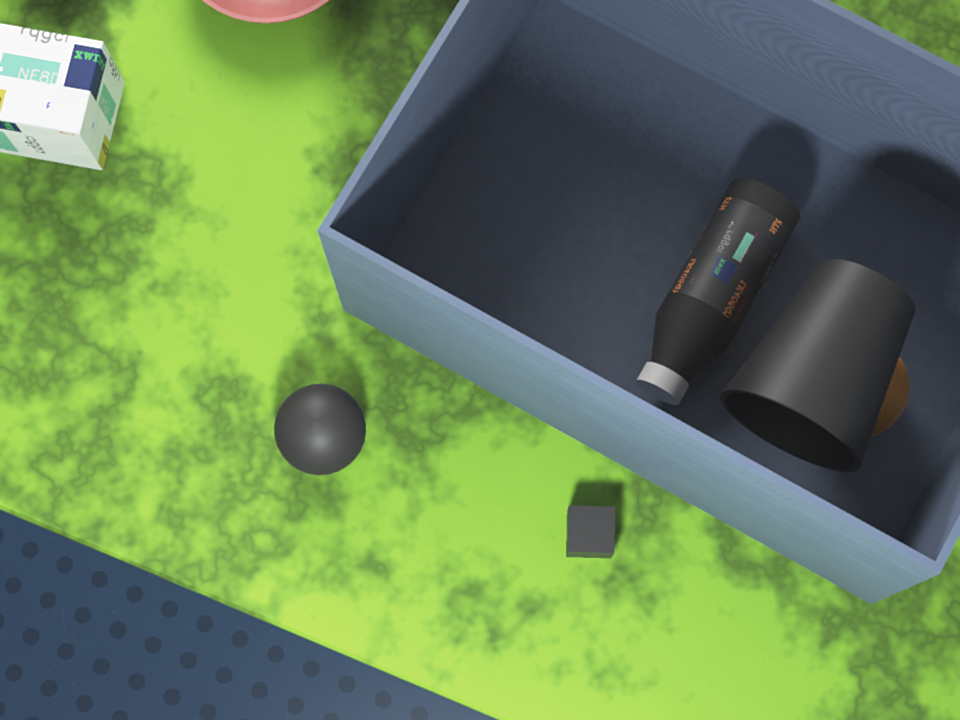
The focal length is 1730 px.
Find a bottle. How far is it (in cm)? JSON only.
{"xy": [717, 285], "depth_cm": 106.4}
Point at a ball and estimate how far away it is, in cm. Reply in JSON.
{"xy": [320, 429], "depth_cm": 104.2}
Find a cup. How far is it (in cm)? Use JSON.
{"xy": [825, 366], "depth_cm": 96.1}
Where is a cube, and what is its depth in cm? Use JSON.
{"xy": [590, 532], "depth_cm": 105.4}
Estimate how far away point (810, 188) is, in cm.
113.0
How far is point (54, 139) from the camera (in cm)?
109.5
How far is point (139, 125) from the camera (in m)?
1.15
